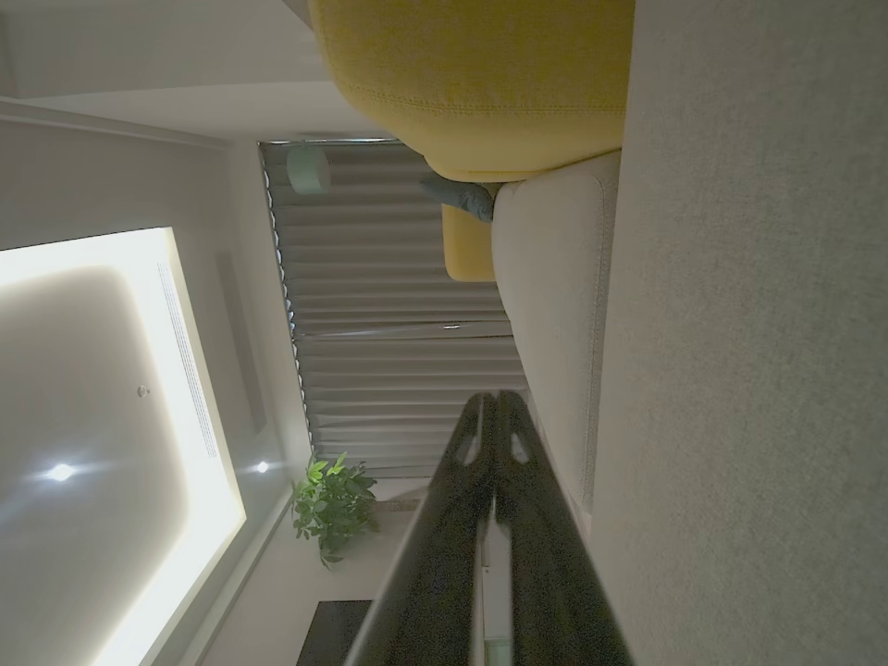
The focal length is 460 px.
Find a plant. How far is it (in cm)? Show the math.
Location: (336, 498)
Endpoints: (297, 532), (368, 476)
Size in pixels = √((368 - 297)² + (532 - 476)²) = 90 px
True size ≈ 70.0 cm
Distance from the camera = focal length · true size / size in pixels = 460 · 70.0 / 90 = 357.8 cm
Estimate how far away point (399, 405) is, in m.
4.254
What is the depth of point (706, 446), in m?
0.224
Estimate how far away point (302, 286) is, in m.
3.817
